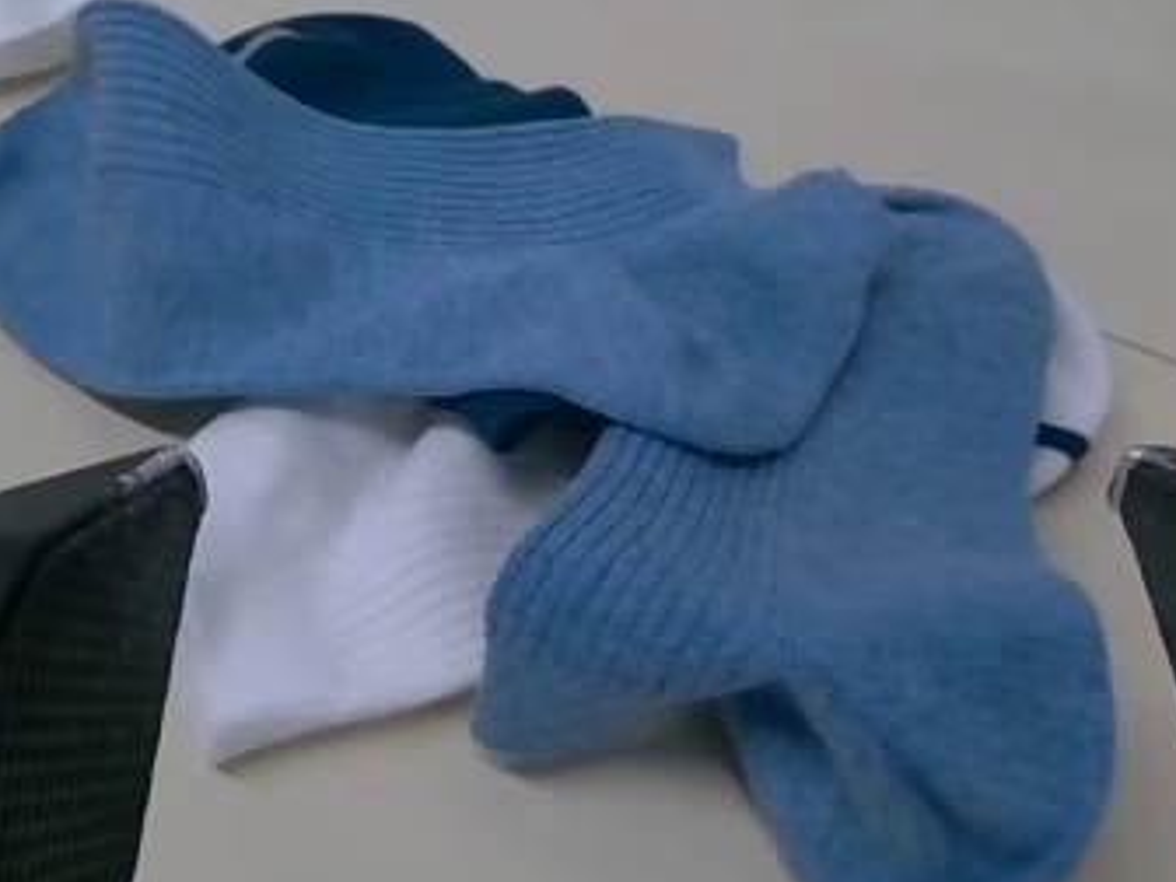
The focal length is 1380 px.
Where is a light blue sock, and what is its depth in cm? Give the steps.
Pixel: (852, 586)
Opposite edges: (646, 435), (1105, 660)
Span in pixels = sqrt((1105 - 646)**2 + (660 - 435)**2) = 511 px
Actual span ~ 8.1 cm
Distance = focal length * actual span / span in pixels = 1380 * 8.1 / 511 = 21.9 cm
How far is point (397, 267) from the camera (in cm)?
28.0
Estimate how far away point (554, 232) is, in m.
0.282
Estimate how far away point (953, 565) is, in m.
0.220
